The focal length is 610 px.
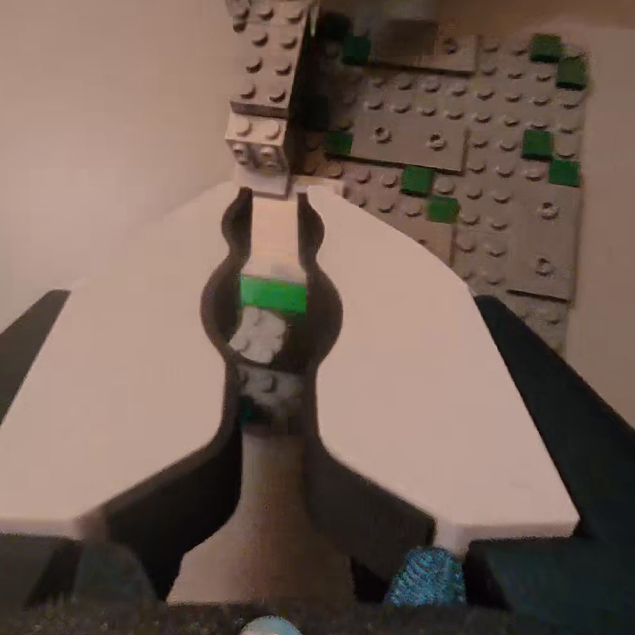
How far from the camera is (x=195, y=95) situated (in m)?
0.190

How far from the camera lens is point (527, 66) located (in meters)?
0.185

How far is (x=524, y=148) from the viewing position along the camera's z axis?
0.178 m

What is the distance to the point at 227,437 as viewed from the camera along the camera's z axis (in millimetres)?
74

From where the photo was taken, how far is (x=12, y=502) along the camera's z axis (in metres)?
0.066

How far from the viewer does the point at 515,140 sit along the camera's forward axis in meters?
0.180

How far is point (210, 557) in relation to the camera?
17.1cm

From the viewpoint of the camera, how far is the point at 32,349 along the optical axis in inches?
3.24
